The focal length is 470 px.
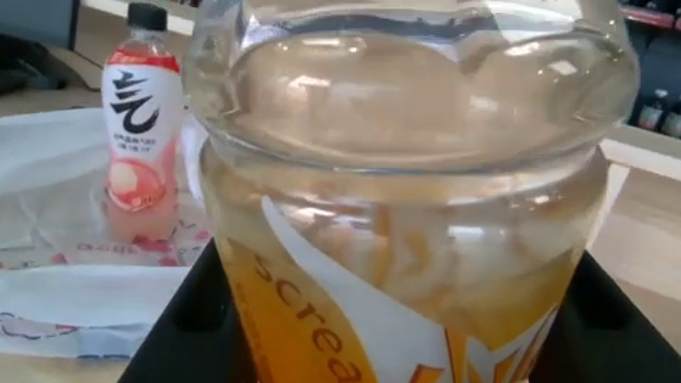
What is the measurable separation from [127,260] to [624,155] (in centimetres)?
46.6

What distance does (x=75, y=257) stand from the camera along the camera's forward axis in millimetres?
404

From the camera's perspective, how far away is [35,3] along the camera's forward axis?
635 millimetres

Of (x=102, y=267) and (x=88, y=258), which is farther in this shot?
(x=88, y=258)

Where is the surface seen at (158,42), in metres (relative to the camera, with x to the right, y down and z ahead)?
(-0.149, -0.122, 0.393)

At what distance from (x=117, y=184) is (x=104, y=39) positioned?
18.29 inches

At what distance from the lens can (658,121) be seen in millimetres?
1717

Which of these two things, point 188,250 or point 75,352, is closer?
point 75,352

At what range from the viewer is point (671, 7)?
1.560 meters

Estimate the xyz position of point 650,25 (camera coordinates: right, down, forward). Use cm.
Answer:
(112.7, -60.7, 170.3)

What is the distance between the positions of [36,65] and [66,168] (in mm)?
438

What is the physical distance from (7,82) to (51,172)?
1.259ft

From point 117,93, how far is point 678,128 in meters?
1.910

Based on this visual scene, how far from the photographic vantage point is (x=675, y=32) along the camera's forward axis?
1.720 meters

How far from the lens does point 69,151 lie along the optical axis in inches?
18.21

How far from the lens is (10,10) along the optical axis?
636mm

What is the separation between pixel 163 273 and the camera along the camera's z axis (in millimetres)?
326

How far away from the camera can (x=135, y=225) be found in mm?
434

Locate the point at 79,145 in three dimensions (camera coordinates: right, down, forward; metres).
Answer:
(-0.254, -0.044, 0.464)

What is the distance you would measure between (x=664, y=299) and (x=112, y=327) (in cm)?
57.4
